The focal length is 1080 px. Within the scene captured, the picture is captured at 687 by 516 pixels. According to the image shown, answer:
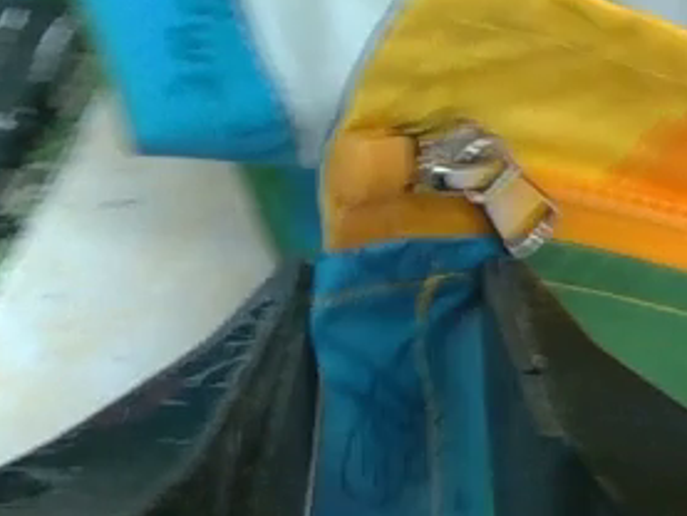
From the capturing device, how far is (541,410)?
96 mm

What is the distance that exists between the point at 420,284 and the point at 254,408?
0.052 m

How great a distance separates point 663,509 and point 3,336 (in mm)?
137

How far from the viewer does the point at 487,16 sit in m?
0.136

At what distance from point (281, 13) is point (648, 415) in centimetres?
7.6

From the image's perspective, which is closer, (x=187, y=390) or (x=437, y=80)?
(x=187, y=390)

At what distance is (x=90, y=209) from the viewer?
0.179 metres

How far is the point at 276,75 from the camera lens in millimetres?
141

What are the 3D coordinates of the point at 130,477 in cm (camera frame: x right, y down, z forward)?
(-1.5, 1.5, 8.1)

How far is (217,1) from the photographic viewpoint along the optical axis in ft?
0.456

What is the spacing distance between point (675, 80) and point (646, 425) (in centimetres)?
7.6

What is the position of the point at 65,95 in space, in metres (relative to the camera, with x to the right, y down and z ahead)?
(-0.044, -0.026, 0.174)

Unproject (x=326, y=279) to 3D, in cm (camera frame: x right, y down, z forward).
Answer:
(-0.2, 0.3, 14.5)

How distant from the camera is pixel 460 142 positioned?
15.1 centimetres

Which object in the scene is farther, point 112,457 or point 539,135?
point 539,135

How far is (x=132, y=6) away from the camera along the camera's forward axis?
5.33 inches

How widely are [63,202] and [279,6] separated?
0.057 meters

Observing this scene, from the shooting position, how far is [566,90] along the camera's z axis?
0.490 feet

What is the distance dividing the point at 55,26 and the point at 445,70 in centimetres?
6.6

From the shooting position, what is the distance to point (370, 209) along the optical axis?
5.82 inches

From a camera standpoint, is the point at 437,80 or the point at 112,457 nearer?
the point at 112,457
